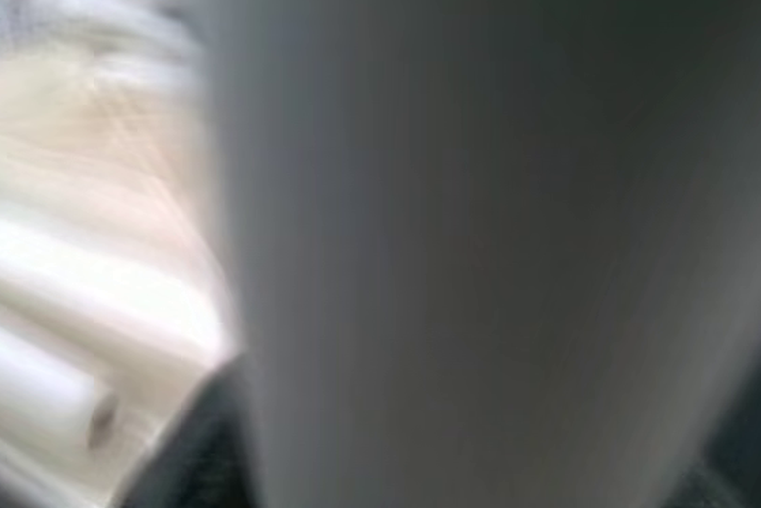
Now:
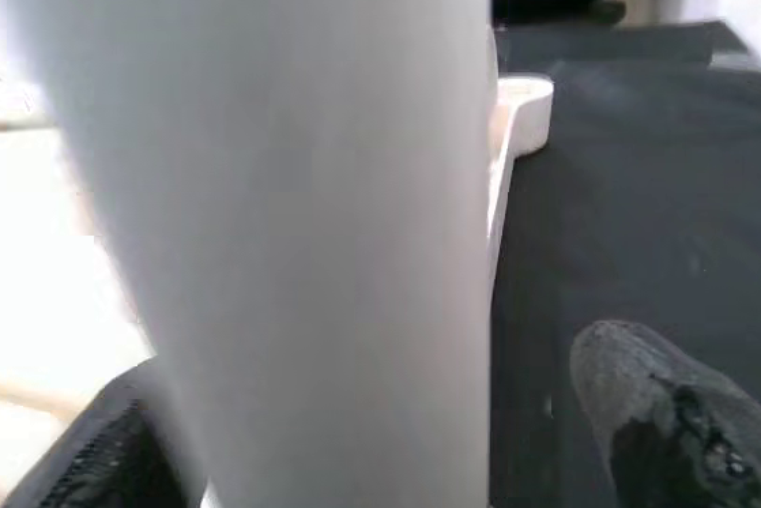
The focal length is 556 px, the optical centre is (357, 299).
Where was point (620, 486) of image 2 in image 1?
on the gripper
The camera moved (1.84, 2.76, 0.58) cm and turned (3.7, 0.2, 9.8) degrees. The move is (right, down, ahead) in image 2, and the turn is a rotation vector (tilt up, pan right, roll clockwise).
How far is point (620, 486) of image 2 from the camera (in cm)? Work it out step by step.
Match in image 1: it moves with the camera, so can't triangulate
Depth ≈ 8.2 cm
